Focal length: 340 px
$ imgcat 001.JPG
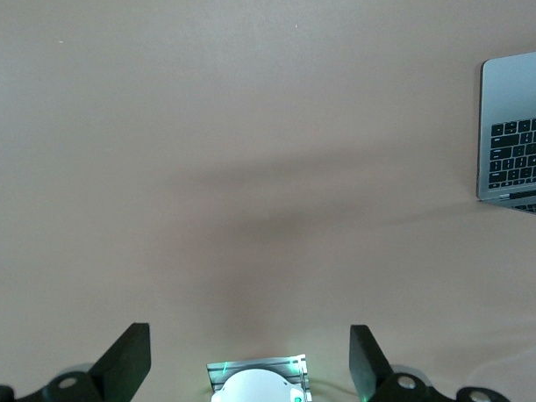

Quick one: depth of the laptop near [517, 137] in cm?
Around 49.5 centimetres.
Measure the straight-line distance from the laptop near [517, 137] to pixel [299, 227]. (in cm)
Around 35.2 centimetres.
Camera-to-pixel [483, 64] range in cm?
Around 46.9 centimetres.
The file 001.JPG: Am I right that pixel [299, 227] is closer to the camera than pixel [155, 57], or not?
No.
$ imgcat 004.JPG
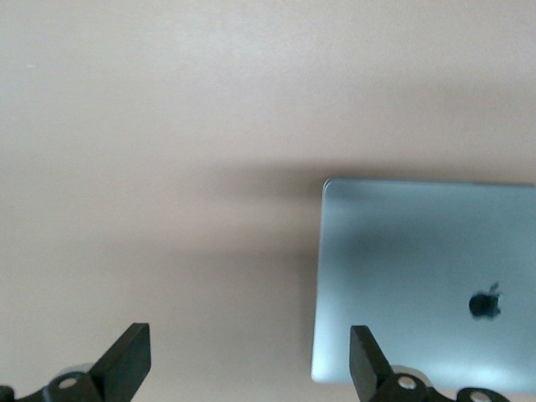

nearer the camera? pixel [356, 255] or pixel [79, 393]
Pixel [79, 393].
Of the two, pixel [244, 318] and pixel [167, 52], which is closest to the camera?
Pixel [167, 52].
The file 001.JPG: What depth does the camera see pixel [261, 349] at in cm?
Around 64.4 centimetres.
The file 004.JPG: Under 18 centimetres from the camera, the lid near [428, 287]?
No.
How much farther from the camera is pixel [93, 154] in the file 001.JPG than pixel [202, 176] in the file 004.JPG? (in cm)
22.6 centimetres.
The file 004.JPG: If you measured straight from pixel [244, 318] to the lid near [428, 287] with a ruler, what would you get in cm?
Around 17.7 centimetres.
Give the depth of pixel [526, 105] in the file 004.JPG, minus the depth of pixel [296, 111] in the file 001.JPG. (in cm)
-22.9 centimetres.
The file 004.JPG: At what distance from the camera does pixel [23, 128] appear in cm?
Around 30.2 centimetres.
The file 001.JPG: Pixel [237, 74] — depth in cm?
Around 48.3 centimetres.
